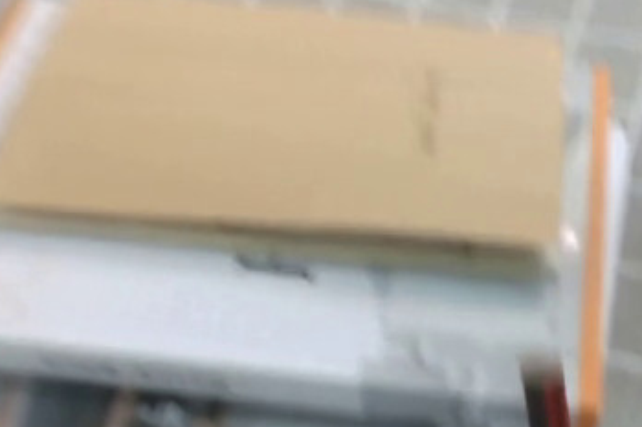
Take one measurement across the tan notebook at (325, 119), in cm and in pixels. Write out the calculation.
Real size: about 20.7 cm
Edge pixels: (19, 103), (562, 132)
Apparent size = sqrt((562 - 19)^2 + (132 - 103)^2) = 544 px
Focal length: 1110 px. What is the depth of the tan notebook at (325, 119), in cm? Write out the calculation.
Depth = focal length * real size / apparent size = 1110 * 20.7 / 544 = 42.2 cm
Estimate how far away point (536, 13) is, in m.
0.54
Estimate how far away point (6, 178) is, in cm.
40.1
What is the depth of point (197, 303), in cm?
38.8
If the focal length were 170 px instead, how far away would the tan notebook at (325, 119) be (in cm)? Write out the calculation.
Depth = focal length * real size / apparent size = 170 * 20.7 / 544 = 6.5 cm
